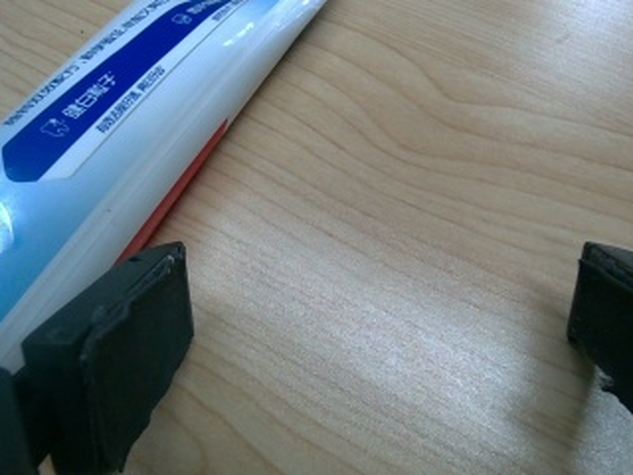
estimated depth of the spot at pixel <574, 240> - 10.8 centimeters
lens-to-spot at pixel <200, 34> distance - 11.6 centimeters
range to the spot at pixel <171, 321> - 8.0 centimeters
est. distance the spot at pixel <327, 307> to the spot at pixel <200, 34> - 8.0 centimeters
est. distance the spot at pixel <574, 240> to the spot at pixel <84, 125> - 12.0 centimeters
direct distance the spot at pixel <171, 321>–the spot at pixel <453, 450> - 6.3 centimeters
